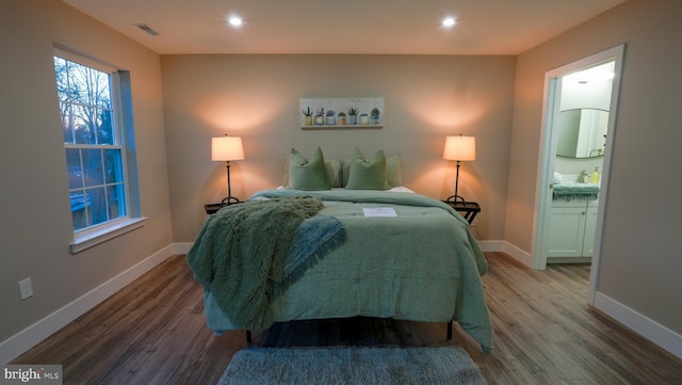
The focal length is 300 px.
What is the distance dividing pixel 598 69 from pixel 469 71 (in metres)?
1.31

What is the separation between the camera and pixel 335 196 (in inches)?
100

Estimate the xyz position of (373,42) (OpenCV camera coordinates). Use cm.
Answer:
(34, -156, 310)

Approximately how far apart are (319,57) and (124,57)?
1959 mm

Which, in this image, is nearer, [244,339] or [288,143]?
[244,339]

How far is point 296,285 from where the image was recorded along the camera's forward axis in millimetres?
1764

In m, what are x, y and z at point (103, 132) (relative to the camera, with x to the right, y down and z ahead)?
(-2.21, -0.56, 2.78)

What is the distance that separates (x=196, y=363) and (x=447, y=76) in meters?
3.67

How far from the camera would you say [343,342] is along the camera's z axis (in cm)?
194

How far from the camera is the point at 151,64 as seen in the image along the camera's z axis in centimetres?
330

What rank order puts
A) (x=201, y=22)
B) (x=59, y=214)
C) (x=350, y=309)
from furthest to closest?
1. (x=201, y=22)
2. (x=59, y=214)
3. (x=350, y=309)

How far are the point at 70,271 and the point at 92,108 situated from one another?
4.61 ft

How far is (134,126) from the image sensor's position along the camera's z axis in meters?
3.00

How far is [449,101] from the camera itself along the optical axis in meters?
3.60

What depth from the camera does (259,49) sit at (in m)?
3.31

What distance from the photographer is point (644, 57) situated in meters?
2.07

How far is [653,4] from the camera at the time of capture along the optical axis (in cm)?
201

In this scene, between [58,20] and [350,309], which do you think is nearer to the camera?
[350,309]

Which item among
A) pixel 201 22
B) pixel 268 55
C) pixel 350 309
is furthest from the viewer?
pixel 268 55

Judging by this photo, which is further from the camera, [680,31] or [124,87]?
[124,87]

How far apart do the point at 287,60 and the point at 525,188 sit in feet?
10.2

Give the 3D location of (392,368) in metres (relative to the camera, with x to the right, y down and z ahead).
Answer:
(0.29, 1.00, 1.70)

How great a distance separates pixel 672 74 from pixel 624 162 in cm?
61
